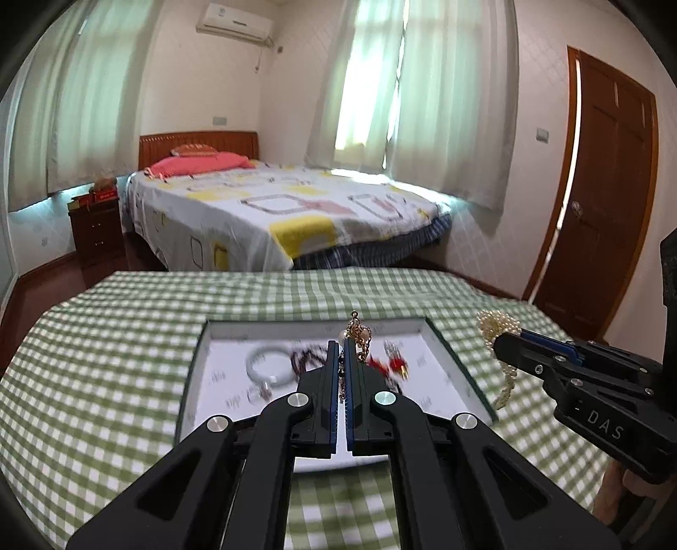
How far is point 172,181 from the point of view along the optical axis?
1302 millimetres

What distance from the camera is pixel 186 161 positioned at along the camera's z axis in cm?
163.3

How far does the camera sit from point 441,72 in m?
1.23

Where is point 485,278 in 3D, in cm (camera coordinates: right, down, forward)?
(102.6, -3.6, 164.6)

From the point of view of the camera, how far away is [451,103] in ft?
4.16

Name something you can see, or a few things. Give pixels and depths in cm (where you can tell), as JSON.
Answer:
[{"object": "white-lined tray", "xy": [449, 360], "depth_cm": 33.0}, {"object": "green-checked tabletop", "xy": [106, 360]}, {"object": "white bangle", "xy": [271, 364]}]

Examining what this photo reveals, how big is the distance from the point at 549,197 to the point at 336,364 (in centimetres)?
183.0

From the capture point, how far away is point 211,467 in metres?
0.05

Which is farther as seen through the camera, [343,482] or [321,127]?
[321,127]

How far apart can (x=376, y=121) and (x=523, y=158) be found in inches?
42.13

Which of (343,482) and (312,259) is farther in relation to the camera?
(312,259)

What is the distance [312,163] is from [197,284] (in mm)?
1953

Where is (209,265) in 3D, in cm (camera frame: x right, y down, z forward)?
(-43.7, -5.7, 77.8)

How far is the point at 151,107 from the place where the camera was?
1.44 meters

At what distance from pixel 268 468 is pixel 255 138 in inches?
122.81

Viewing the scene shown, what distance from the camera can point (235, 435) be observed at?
6.5 cm

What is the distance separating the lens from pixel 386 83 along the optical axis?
147.0 cm

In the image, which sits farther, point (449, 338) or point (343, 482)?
point (449, 338)
